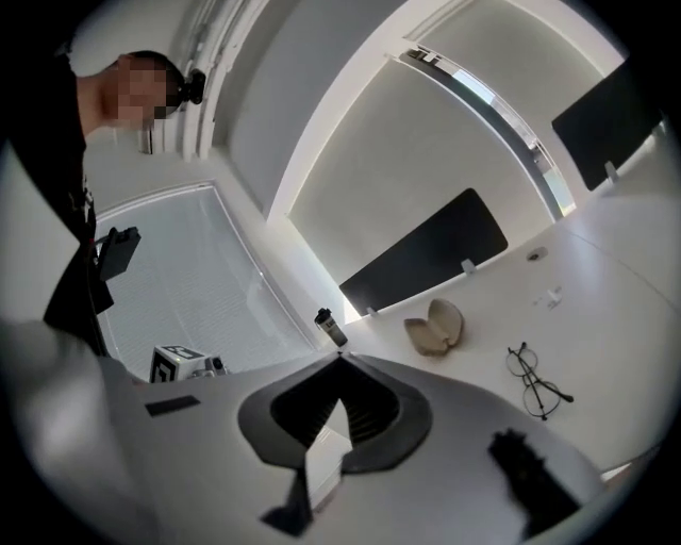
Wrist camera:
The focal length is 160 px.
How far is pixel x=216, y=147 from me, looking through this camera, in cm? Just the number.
126.2
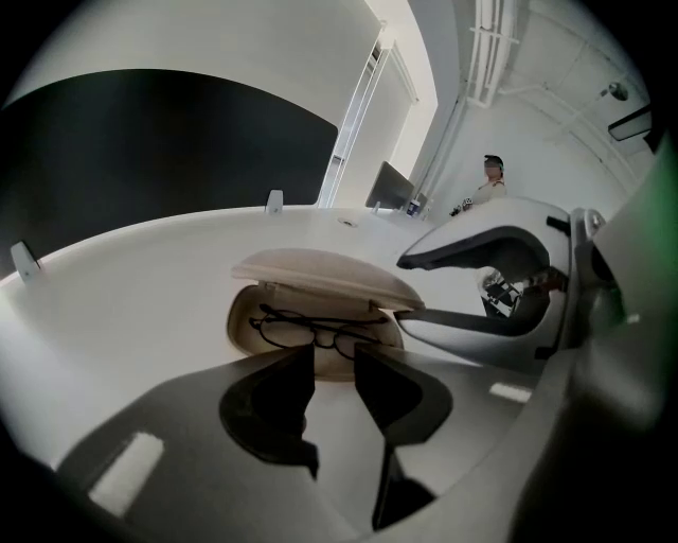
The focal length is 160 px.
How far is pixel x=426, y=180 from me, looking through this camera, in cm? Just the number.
207.4
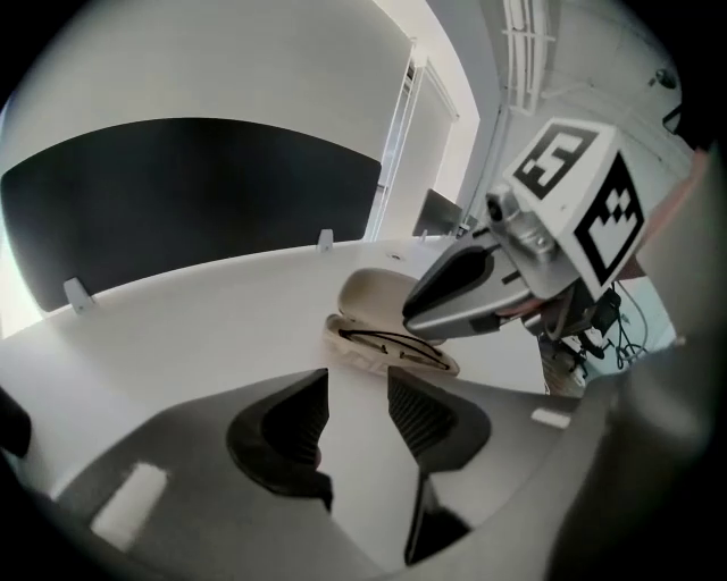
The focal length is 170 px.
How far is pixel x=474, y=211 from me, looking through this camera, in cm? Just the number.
206.6
